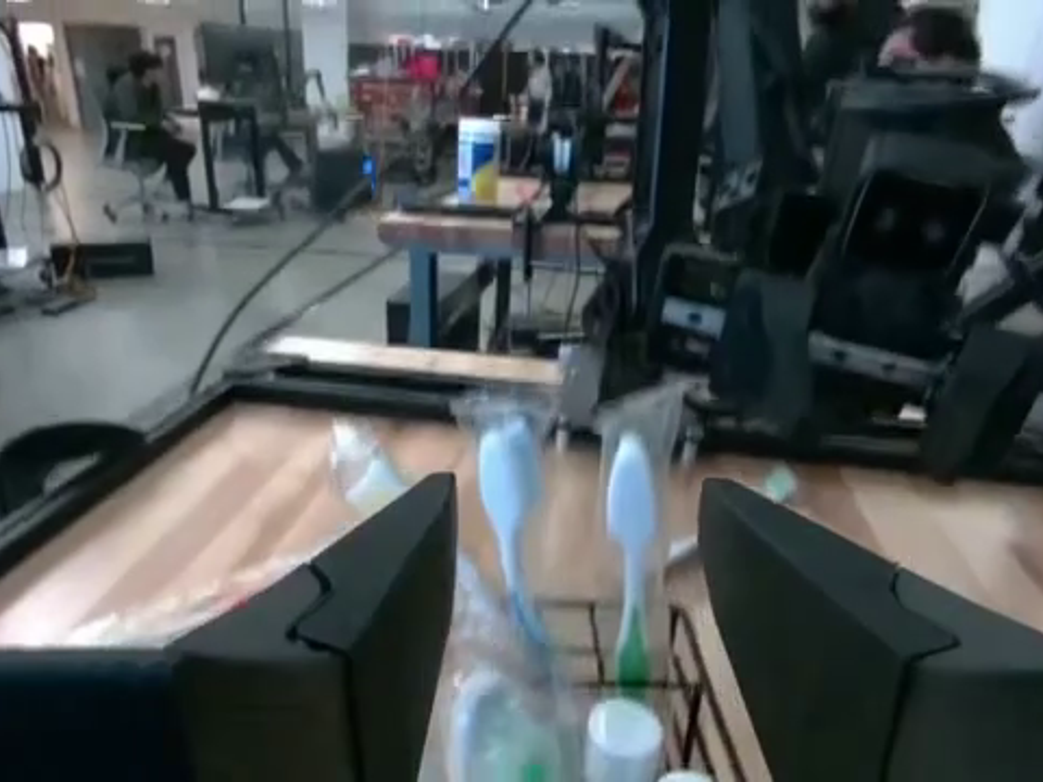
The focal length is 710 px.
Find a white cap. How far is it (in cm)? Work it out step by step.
Pixel: (624, 726)
Opposite edges: (587, 739), (661, 739)
Size in pixels = 661 - 587 = 74 px
True size ~ 2.2 cm
Depth = focal length * true size / size in pixels = 710 * 2.2 / 74 = 21.1 cm
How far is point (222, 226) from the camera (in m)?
5.155
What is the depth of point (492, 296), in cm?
269.1
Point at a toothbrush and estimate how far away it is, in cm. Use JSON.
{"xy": [507, 459], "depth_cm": 19.3}
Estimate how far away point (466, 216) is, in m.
1.672
